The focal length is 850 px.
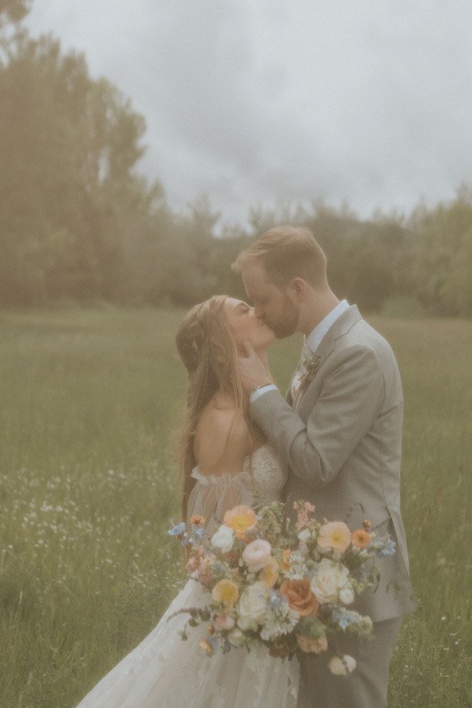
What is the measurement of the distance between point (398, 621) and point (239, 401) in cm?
100

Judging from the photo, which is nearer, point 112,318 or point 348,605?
point 348,605

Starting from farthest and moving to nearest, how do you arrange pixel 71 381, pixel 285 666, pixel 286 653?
pixel 71 381 > pixel 285 666 > pixel 286 653

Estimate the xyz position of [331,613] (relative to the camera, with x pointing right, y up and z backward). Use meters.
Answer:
(0.29, -0.79, -2.58)

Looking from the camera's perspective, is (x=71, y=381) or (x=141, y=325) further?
(x=141, y=325)

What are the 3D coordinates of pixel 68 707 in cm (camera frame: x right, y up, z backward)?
(-85, -180, -427)

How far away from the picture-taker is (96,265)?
195 ft

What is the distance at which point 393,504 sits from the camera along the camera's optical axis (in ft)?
10.2

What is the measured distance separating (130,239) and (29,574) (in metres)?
56.9

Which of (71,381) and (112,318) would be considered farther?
(112,318)

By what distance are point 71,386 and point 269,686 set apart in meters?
12.6

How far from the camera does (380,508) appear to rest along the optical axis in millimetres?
3067

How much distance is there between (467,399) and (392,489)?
516 inches

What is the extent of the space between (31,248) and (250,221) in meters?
10.6

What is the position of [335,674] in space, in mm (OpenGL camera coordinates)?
(332, -1061, -2790)

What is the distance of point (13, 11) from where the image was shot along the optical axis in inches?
1440

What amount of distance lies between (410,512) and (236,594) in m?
5.42

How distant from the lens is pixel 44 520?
7.01 m

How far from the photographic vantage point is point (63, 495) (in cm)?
815

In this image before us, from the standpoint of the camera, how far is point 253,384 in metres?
3.23

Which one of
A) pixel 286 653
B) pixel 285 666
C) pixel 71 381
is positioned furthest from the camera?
pixel 71 381

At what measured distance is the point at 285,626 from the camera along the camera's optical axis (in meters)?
2.49

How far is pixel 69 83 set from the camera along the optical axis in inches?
2246
